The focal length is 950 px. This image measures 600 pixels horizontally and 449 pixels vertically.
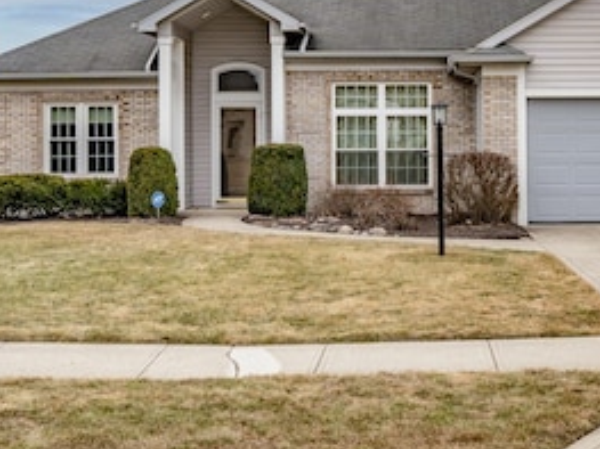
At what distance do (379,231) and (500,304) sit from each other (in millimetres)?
7217

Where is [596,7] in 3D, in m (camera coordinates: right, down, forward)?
(5.43, -3.96, 16.70)

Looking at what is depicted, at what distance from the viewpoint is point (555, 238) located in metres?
15.3

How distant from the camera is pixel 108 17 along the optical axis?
24.0m

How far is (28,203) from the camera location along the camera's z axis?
20.6 meters

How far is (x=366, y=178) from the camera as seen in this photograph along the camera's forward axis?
19.4 meters

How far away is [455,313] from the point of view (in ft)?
29.7

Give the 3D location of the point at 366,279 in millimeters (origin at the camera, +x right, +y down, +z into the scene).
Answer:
(786, 631, 11219)

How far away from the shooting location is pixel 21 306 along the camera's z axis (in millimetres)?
10070

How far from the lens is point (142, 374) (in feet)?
24.1

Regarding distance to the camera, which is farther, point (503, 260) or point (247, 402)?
point (503, 260)

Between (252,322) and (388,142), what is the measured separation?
10833 millimetres

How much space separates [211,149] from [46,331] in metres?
13.0

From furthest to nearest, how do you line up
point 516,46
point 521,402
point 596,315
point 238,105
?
point 238,105, point 516,46, point 596,315, point 521,402

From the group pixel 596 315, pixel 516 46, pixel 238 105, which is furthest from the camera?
pixel 238 105

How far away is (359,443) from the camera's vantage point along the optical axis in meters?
5.54

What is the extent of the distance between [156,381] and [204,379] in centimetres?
33

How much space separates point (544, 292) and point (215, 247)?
5.86m

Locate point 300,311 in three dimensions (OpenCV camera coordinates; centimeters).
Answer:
(2, 83, 944)

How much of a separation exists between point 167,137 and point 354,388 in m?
14.1

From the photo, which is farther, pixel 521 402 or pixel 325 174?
pixel 325 174

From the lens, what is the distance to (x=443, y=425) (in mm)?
5786

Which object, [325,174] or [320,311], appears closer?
[320,311]
